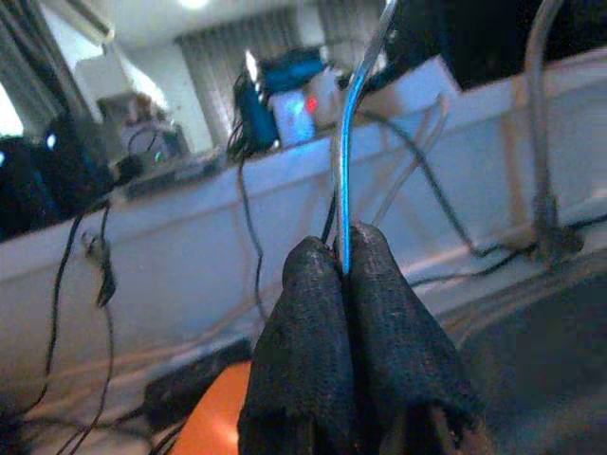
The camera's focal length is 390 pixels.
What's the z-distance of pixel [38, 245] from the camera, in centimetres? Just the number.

40.5

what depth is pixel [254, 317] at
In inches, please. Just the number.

18.5

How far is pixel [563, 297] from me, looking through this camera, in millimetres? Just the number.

462

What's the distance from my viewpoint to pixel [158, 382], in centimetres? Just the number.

45.6

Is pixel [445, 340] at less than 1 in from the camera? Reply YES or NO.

NO

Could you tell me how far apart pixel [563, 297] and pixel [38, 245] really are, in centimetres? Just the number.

60.4

